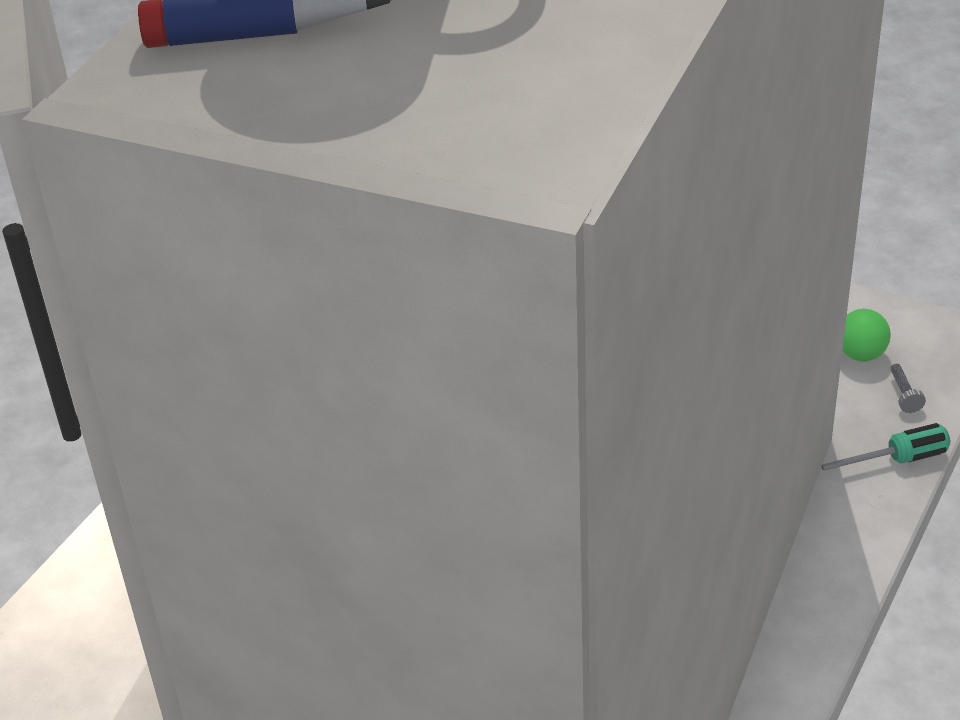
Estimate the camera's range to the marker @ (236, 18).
0.62 metres.

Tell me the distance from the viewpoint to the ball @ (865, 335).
1.27 metres.

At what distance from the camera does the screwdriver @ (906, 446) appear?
1.20 metres.

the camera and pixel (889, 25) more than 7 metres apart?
No.

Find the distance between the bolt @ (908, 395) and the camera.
1.24 metres.

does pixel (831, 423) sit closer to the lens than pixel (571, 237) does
No.

